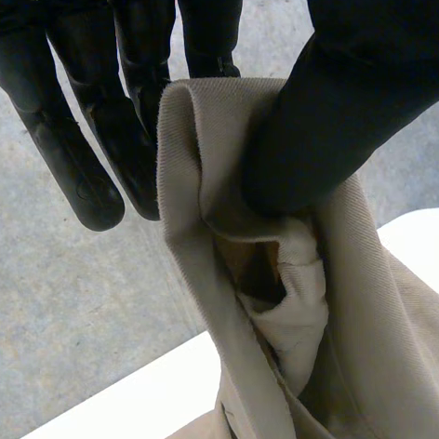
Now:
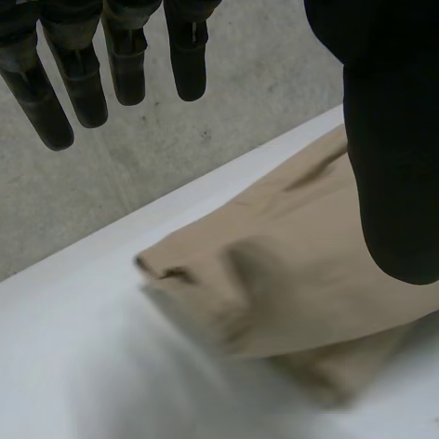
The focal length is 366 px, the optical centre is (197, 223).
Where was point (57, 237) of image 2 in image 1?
[129, 360]
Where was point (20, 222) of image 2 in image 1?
[98, 348]
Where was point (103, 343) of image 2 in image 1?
out of view
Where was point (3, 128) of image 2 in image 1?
[89, 265]
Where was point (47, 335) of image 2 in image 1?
out of view
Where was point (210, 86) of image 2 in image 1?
hidden
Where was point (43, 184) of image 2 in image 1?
[119, 312]
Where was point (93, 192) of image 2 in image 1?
[162, 317]
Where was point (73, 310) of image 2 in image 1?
out of view
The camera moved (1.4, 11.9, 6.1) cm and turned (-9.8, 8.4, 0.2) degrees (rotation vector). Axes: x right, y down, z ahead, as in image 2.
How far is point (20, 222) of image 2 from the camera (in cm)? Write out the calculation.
Same point in image 1: (98, 348)
Lens distortion: small
Corrected for the turn = (98, 348) rotated by (9.8, -8.4, -0.2) degrees = (44, 286)
Disparity in y = 286 − 222 = 64 px
Pixels from centre = 286 − 223 = 63 px
Depth = (focal length × move down − pixels from centre × move ahead) ÷ disparity = (366 × 11.9 − 63 × 6.1) ÷ 64 = (4355.4 − 384.3) ÷ 64 = 3971.1 ÷ 64 = 62.0 cm
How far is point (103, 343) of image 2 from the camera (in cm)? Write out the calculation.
Same point in image 1: out of view, so can't triangulate
Depth ≈ 35.5 cm
